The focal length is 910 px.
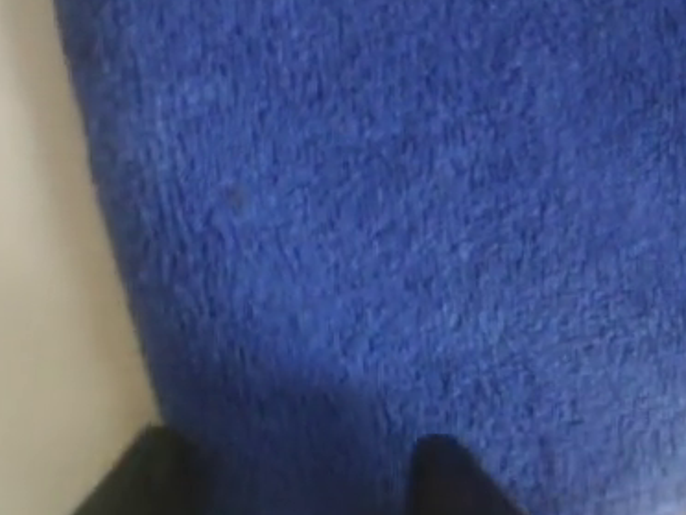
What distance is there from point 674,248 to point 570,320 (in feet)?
0.061

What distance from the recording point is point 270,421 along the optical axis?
118 millimetres

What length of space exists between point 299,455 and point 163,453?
20mm

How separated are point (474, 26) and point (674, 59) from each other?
0.030 m

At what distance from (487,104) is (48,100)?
5.8 cm

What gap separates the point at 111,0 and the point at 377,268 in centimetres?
4.8

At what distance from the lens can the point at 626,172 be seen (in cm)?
13.2

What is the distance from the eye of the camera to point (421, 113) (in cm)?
12.2

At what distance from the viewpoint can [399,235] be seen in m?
0.123

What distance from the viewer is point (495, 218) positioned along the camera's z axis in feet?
0.417

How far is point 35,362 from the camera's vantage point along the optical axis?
11.8 cm

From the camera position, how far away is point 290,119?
0.115 meters

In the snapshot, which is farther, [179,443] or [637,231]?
[637,231]

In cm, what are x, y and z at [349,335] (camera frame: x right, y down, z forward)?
(0.1, 1.0, 12.1)

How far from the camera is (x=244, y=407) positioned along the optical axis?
0.116m

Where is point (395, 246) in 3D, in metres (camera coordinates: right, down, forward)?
(0.007, -0.001, 0.123)

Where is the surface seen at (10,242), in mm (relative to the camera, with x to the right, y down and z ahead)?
(-43, -2, 115)

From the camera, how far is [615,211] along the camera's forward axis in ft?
0.433

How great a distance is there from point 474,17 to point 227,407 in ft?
0.199
